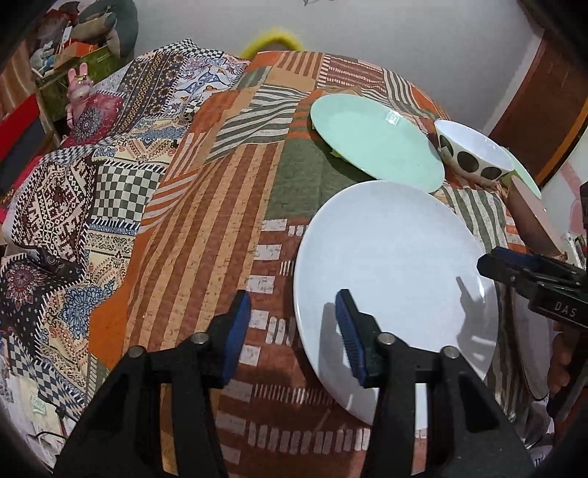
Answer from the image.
Q: Any idea how far the green plate located at 375,140 is from the patterned cloth located at 206,228? No need to be exact.
A: Around 22 cm, point to point.
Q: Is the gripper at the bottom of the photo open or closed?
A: The gripper is open.
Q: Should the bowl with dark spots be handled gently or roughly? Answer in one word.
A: Gently
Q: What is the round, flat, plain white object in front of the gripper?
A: It is a white plate.
Q: Of the green plate located at 375,140 and the patterned cloth located at 206,228, is the latter farther from the camera?
A: No
Q: Does the white plate located at 397,279 or the point at 441,150 sit farther from the camera?
A: Looks like the point at 441,150.
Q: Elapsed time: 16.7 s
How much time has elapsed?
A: 16.7 seconds
